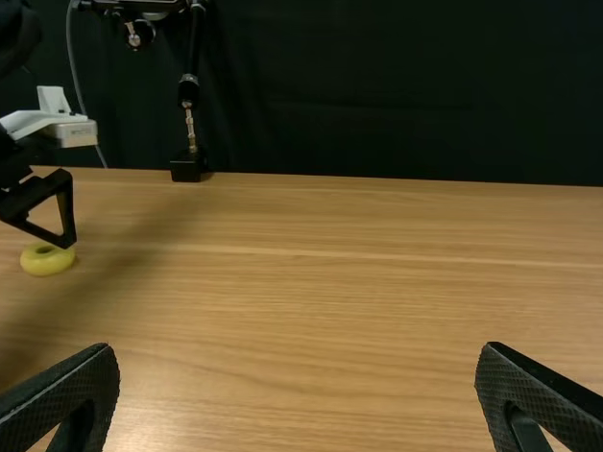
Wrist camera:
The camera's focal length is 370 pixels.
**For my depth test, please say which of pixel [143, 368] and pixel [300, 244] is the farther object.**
pixel [300, 244]

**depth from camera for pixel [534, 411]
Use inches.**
3 inches

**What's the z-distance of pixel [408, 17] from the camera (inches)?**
23 inches

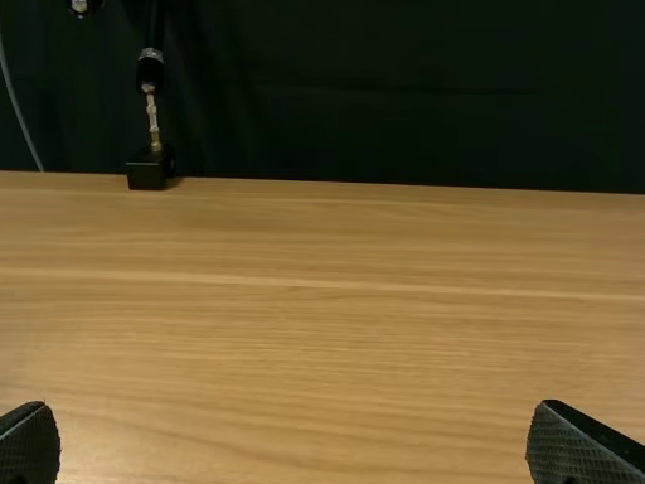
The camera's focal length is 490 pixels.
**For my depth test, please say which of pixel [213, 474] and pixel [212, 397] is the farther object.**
pixel [212, 397]

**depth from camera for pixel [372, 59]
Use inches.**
25 inches

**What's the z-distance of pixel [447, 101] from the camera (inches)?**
26 inches

